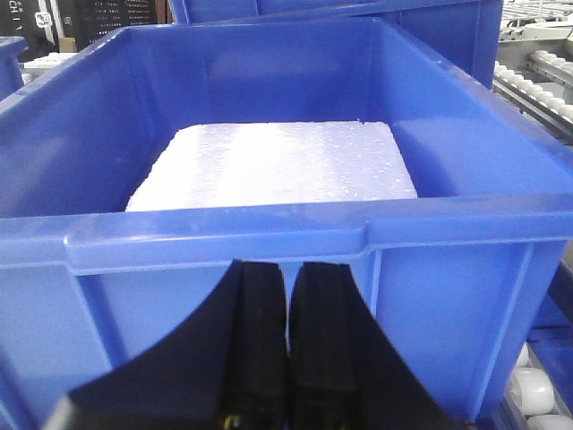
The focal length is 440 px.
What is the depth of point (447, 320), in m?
0.233
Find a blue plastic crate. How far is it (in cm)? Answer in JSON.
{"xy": [454, 264], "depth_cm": 21.0}
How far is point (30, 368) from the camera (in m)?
0.235
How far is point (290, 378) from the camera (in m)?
0.078
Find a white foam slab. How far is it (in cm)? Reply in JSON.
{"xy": [213, 165], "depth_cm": 43.1}
